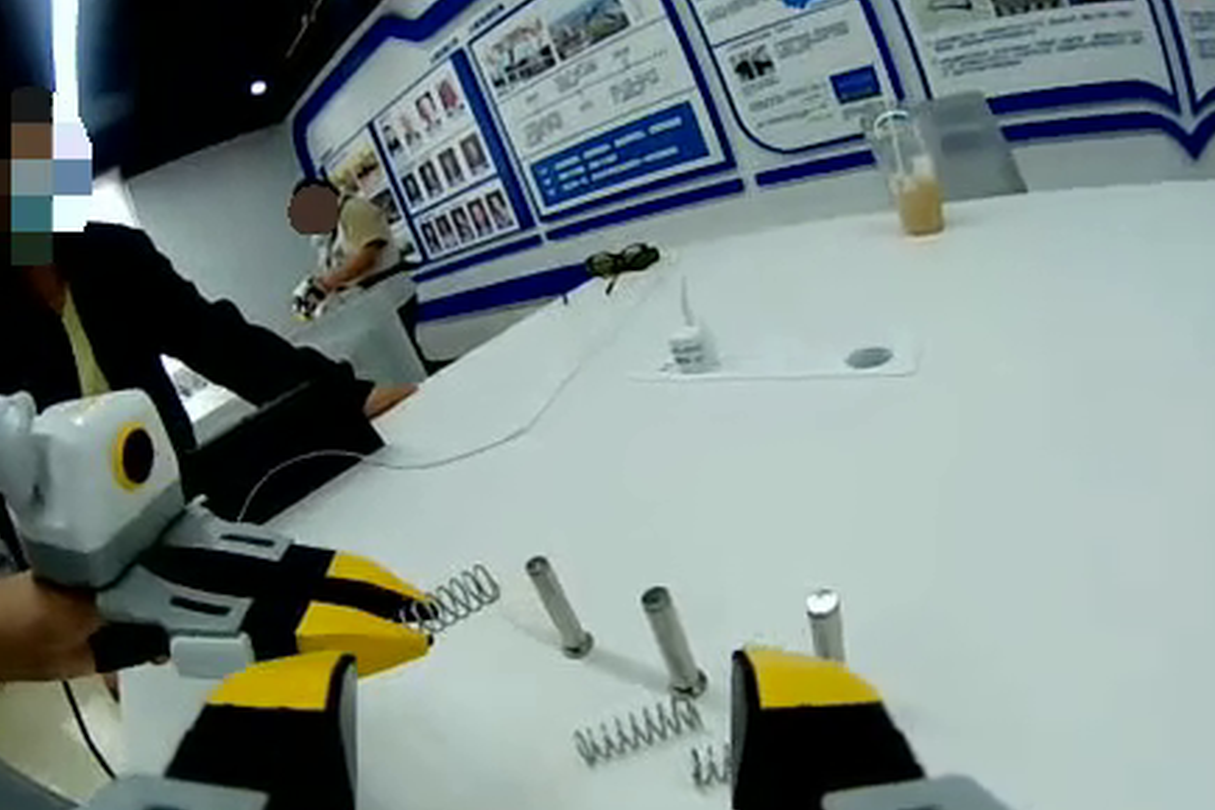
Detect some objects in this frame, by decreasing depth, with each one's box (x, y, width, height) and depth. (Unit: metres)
- gray chair: [908, 92, 120, 109], 1.215 m
- small white bottle: [668, 279, 50, 95], 0.534 m
- metal cylindrical pin: [525, 556, 70, 103], 0.272 m
- metal cylindrical pin: [640, 587, 67, 111], 0.220 m
- metal cylindrical pin: [807, 589, 39, 73], 0.170 m

